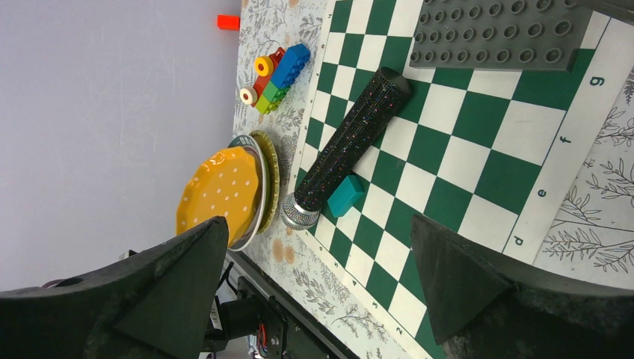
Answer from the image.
Operator: distance camera the chessboard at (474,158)
Robot: It's about 25.3 centimetres away.
Operator: How far must the arm move sideways so the gripper is aligned with the chessboard?
Robot: For the chessboard: 12.2 centimetres to the right.
Operator: Forward distance along the tool axis, fingertips to the black glittery cylinder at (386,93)?
Robot: It's 16.4 centimetres.
Operator: Would you say the black glittery cylinder is left or right of the gripper?
Robot: My answer: right.
